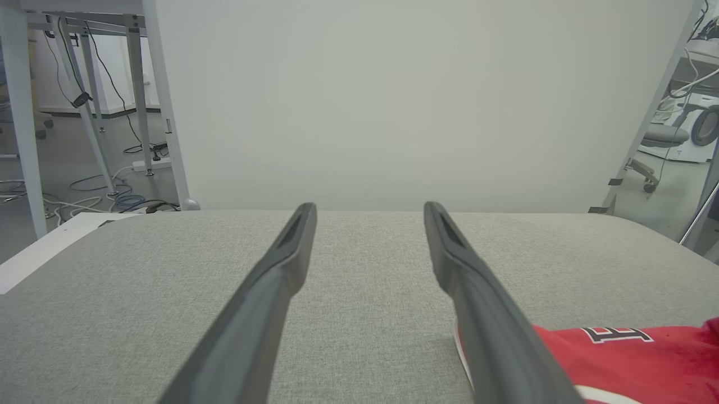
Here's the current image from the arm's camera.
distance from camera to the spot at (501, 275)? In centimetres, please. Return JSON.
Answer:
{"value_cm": 35.6}
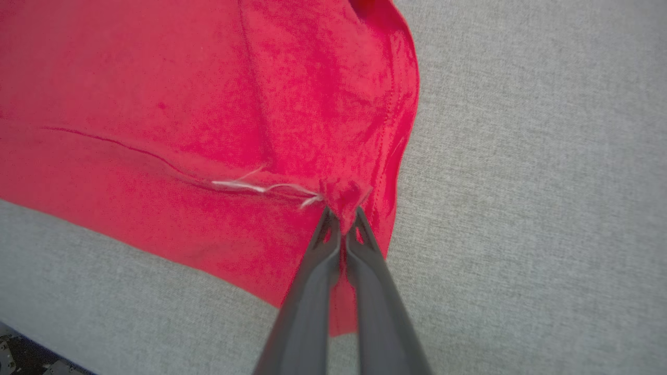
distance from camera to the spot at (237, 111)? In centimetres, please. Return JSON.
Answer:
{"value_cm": 15.2}
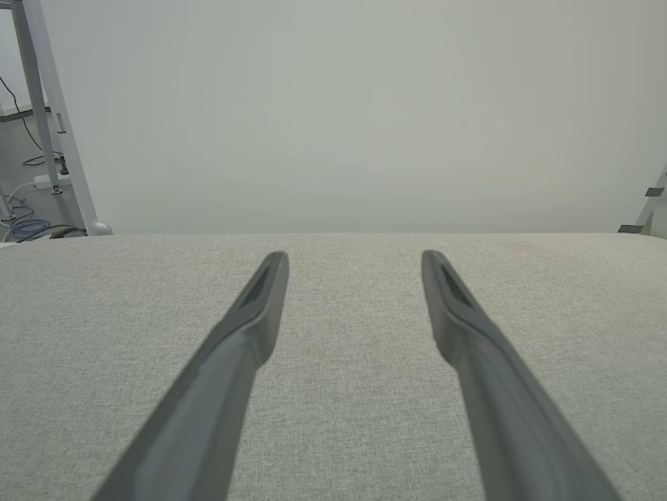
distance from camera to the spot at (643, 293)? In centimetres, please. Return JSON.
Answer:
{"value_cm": 37.9}
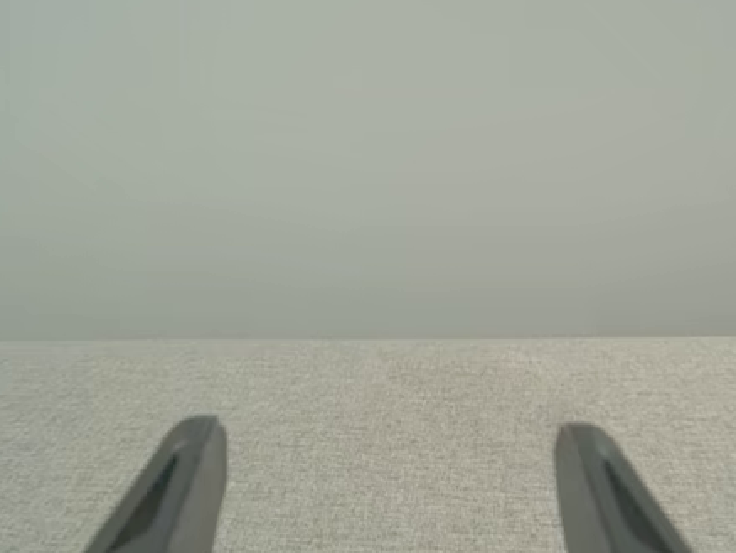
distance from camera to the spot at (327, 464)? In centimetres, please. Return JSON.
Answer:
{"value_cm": 33.4}
